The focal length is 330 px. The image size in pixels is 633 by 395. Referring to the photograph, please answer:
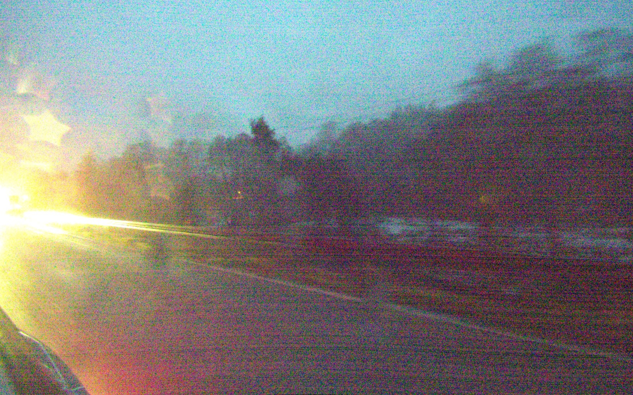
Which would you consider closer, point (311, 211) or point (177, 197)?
point (311, 211)

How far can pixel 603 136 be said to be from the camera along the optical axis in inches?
852

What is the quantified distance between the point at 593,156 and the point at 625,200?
8.14 metres

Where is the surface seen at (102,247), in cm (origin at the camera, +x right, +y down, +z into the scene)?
(-738, 176, 1157)

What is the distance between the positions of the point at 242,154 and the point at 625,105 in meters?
57.2

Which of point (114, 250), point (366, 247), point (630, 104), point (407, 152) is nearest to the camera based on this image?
point (114, 250)

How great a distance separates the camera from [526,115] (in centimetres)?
1733

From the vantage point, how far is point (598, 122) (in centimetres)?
2166

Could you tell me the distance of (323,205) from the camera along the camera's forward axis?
54.0 metres

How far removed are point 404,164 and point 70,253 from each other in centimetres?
3930

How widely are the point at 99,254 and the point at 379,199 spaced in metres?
30.8

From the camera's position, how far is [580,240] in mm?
24738

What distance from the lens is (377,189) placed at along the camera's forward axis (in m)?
36.8

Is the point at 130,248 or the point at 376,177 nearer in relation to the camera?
the point at 130,248

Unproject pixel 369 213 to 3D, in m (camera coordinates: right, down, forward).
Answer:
(6.08, 1.75, 34.33)

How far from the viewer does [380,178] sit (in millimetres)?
43369

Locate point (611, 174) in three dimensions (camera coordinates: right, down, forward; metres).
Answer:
(19.61, -1.36, 21.50)

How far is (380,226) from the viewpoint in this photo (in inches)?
1497

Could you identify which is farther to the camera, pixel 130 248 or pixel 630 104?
pixel 630 104

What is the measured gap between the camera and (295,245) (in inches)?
1991

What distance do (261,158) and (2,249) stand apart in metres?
52.9

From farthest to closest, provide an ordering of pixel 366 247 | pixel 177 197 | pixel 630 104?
pixel 177 197, pixel 366 247, pixel 630 104

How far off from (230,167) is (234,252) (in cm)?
2534
